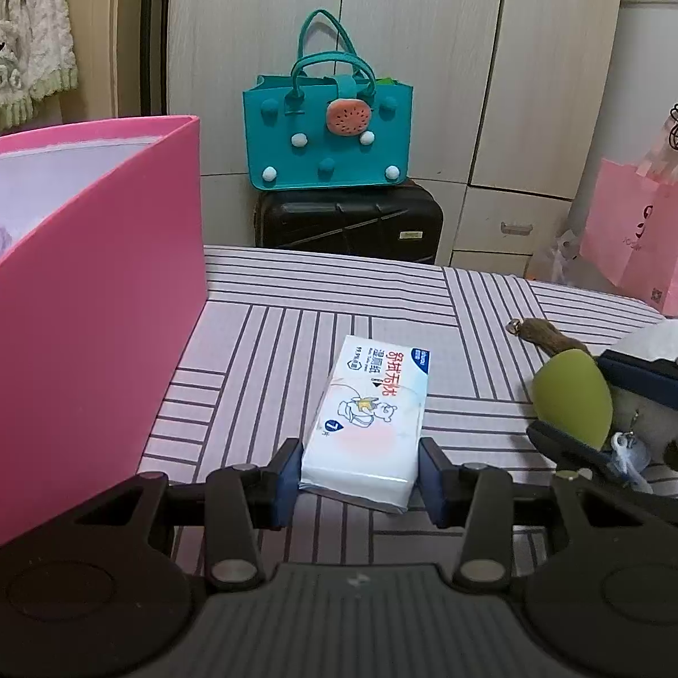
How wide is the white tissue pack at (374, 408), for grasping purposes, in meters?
It measures about 0.041 meters.

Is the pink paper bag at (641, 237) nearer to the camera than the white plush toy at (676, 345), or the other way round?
The white plush toy, it seems.

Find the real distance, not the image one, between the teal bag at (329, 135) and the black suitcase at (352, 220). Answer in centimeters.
My estimate is 16.0 centimeters.

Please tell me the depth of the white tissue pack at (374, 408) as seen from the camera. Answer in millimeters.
That's 166 millimeters.

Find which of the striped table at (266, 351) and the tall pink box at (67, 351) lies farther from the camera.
That's the striped table.

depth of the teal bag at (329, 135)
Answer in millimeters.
671 millimeters from the camera.

